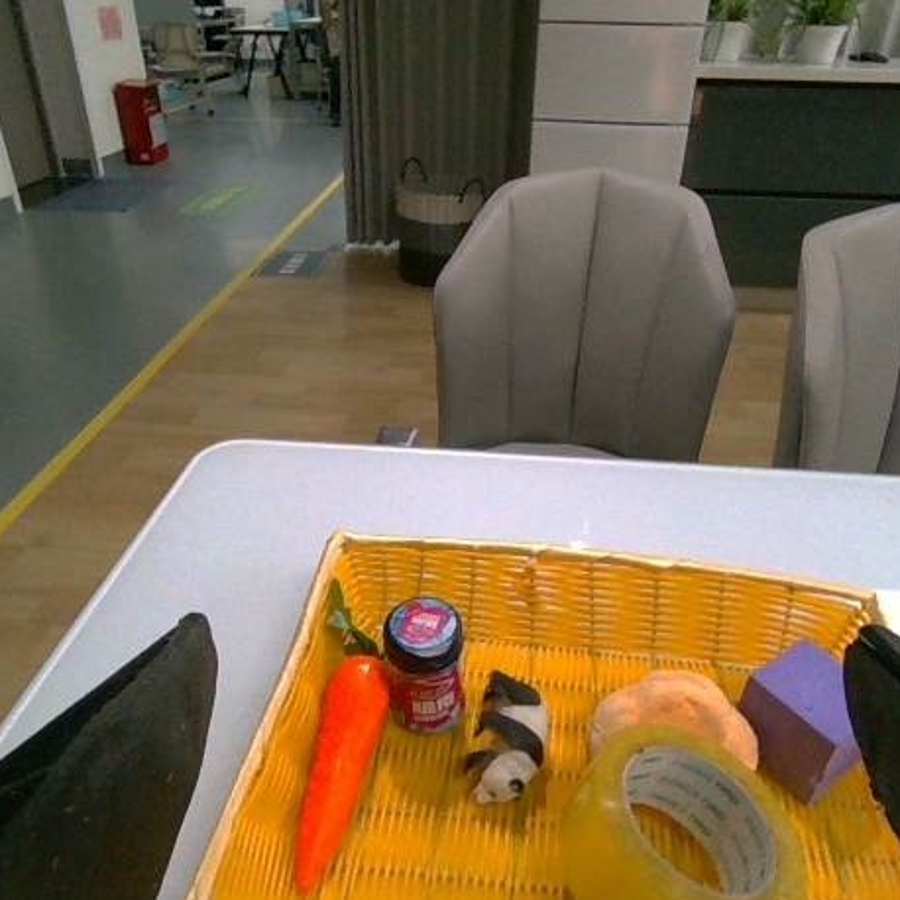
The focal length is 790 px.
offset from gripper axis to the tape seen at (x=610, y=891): 64 mm right, then 269 mm down.
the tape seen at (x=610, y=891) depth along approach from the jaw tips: 136 mm.
